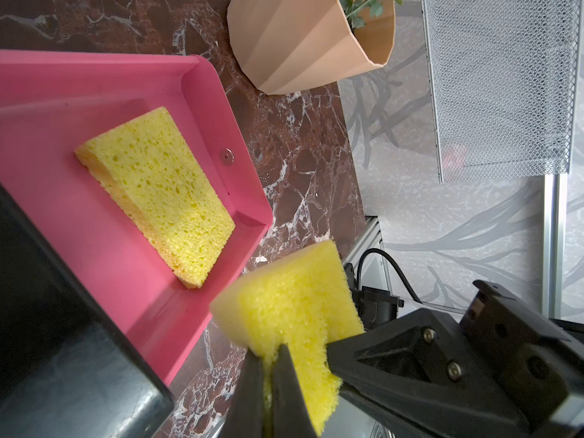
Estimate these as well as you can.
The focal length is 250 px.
Input: Would the spot at pixel (x=138, y=394) be farther from the viewpoint than the spot at pixel (x=200, y=275)? (yes/no)
Output: no
Input: What distance is the spot at pixel (x=121, y=379) from the camera at?
Output: 10.1cm
Input: Estimate depth: the spot at pixel (x=468, y=355).
Output: 13.1cm
Input: Camera distance of the pink drawer near (x=34, y=95)?
Output: 11.7cm
Input: Tell me how far into the scene the spot at pixel (x=524, y=223) sits, measured from the camera.
Output: 60.7cm
Input: What distance separates the spot at pixel (x=26, y=198) from the camera?
Output: 11.3cm
Input: Need depth of the spot at pixel (x=346, y=69) from the camera.
Output: 32.7cm
